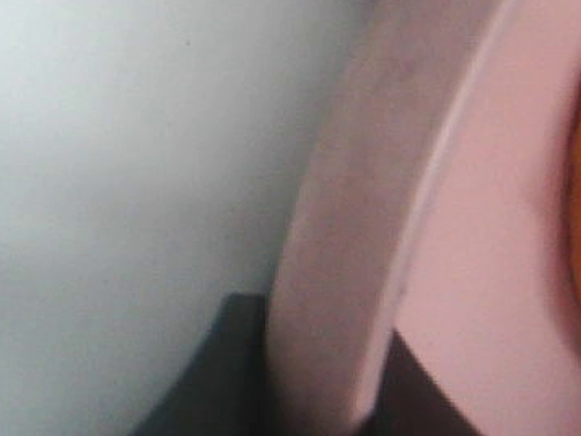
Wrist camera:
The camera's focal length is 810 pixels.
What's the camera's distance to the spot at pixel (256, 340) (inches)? 4.1 inches.
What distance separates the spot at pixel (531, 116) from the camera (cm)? 13.9 centimeters.
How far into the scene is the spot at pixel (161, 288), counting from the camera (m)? 0.192 meters.
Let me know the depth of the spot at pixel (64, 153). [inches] 6.4 inches.
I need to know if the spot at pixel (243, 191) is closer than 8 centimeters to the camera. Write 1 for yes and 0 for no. 0
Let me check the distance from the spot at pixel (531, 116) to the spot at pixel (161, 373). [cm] 11.1 centimeters.
